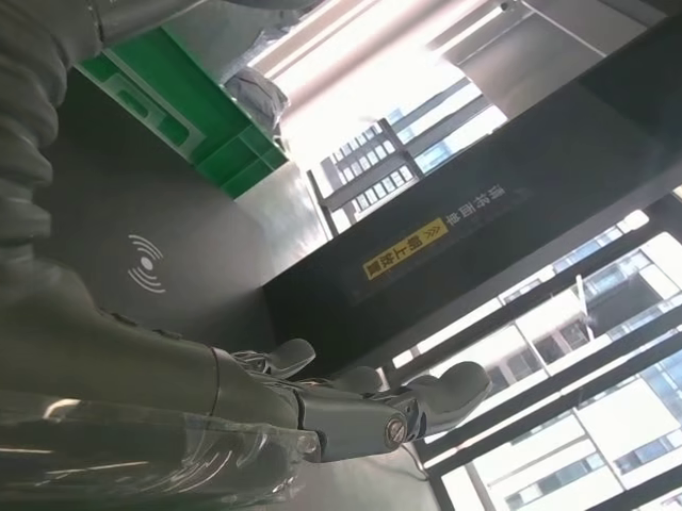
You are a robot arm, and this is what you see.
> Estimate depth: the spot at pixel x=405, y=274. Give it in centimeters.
43.0 centimeters.
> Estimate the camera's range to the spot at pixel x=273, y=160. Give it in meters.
0.643 meters.
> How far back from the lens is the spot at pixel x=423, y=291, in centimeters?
41.2 centimeters.
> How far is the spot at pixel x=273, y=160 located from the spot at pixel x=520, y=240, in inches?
14.7 inches.
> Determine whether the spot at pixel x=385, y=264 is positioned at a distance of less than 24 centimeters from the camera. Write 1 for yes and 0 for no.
0
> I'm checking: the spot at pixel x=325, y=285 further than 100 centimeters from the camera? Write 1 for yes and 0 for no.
0
